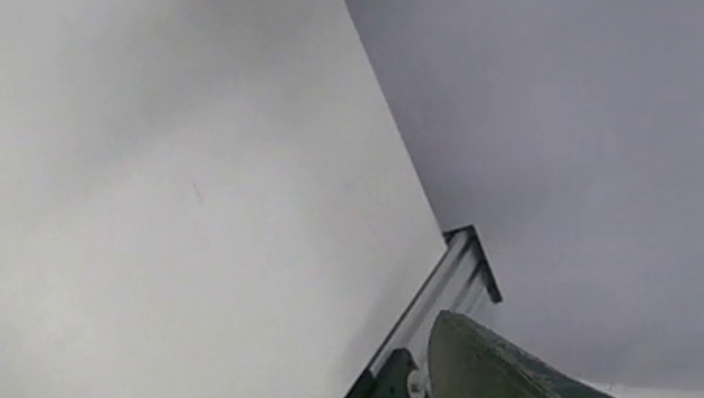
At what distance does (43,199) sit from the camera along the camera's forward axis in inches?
18.02

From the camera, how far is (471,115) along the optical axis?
857 millimetres

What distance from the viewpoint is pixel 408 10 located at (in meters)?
0.828

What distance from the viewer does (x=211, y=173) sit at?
58.8cm

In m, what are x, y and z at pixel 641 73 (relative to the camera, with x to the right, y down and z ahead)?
(0.253, -0.110, 0.784)

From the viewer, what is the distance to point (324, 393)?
64.9 cm

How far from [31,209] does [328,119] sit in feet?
1.090

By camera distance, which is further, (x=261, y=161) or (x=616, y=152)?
(x=616, y=152)

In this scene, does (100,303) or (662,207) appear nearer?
(100,303)

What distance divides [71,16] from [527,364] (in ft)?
1.505

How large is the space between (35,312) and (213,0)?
0.296 metres

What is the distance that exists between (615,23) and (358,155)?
251 mm

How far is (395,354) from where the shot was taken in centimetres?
73.1

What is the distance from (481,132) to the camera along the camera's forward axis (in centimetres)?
86.2

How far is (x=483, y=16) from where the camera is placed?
2.653 ft

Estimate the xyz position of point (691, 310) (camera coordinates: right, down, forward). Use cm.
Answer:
(33.0, 11.1, 86.5)

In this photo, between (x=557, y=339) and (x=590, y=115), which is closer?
(x=590, y=115)

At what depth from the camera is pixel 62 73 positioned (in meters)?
0.490

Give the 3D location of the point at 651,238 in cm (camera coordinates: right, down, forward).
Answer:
(28.5, 3.9, 85.0)

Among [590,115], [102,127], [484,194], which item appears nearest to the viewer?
[102,127]

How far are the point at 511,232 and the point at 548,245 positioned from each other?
0.039 meters

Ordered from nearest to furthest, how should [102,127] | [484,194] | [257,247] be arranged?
[102,127] → [257,247] → [484,194]

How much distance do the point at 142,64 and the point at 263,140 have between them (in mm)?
128
